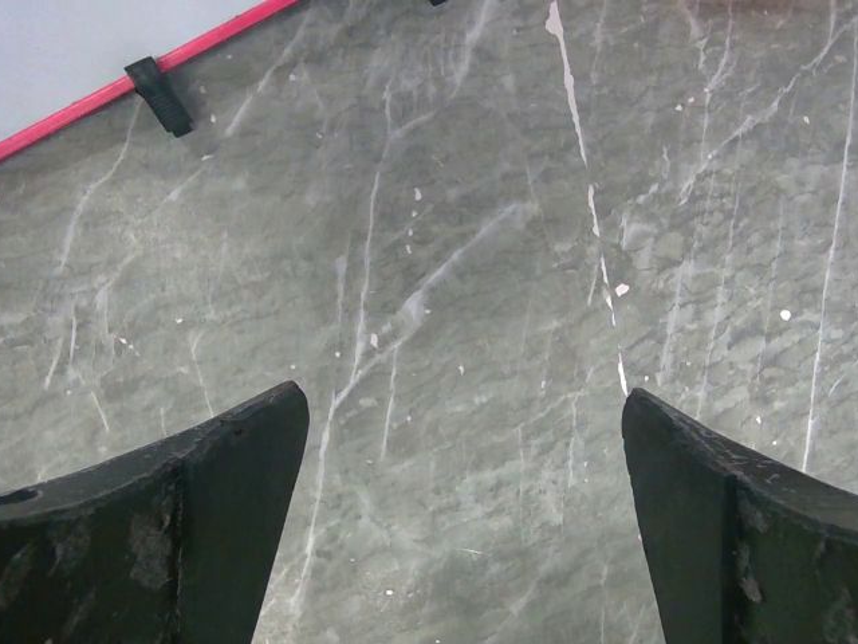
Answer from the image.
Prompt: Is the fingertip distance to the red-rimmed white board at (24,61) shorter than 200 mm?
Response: No.

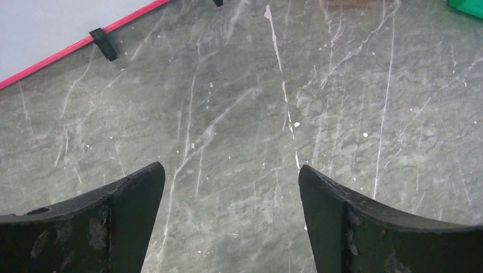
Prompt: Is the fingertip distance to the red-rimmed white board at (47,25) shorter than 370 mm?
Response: Yes.

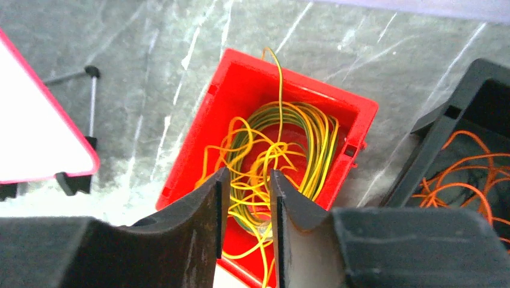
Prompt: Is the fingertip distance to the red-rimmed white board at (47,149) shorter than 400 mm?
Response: Yes.

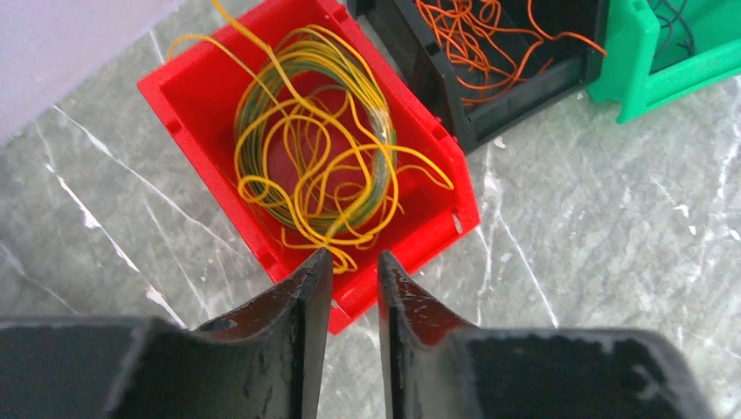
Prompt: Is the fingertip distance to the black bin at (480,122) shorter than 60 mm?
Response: No.

